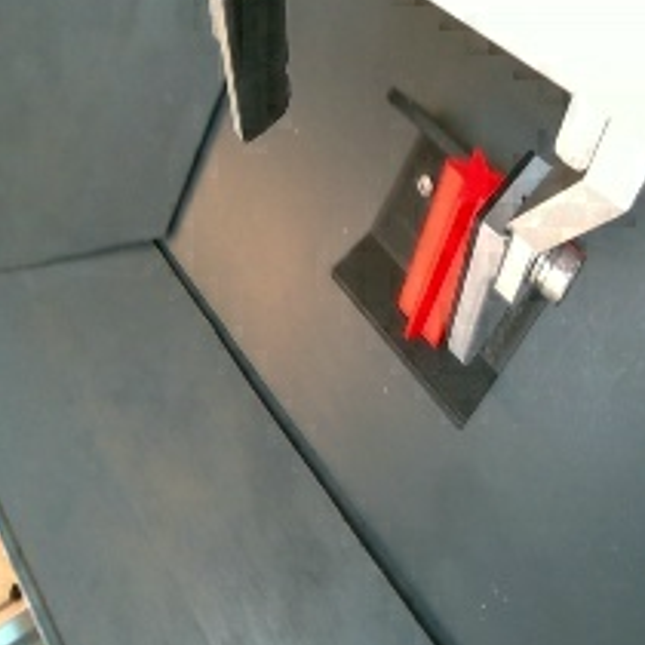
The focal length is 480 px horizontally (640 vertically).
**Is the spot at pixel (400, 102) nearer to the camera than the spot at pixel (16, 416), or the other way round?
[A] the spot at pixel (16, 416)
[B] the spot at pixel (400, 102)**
B

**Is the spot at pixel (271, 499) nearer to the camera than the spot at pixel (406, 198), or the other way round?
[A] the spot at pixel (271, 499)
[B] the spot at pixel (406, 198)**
B

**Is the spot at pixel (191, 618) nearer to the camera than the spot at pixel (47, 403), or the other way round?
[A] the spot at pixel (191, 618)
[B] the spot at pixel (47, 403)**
A

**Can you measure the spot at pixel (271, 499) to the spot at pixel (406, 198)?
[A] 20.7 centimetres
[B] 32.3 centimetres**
A

